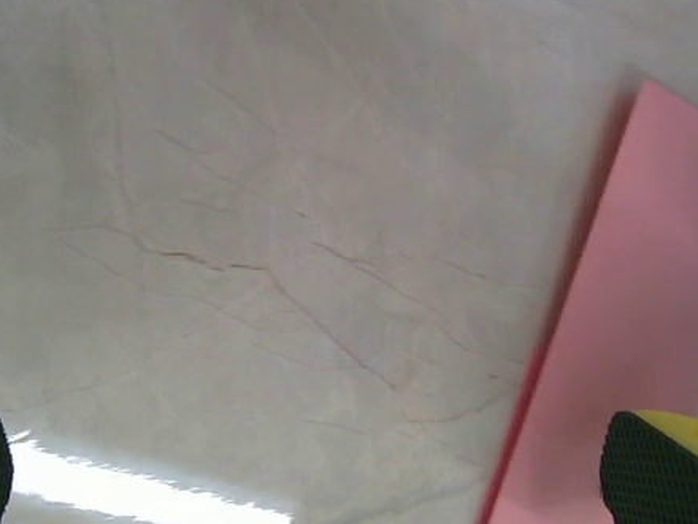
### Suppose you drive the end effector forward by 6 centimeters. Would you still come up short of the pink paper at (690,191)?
Yes.

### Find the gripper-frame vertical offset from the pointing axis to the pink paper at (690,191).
Down 2.5 centimeters.

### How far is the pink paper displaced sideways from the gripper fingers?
Right 14.8 centimeters.

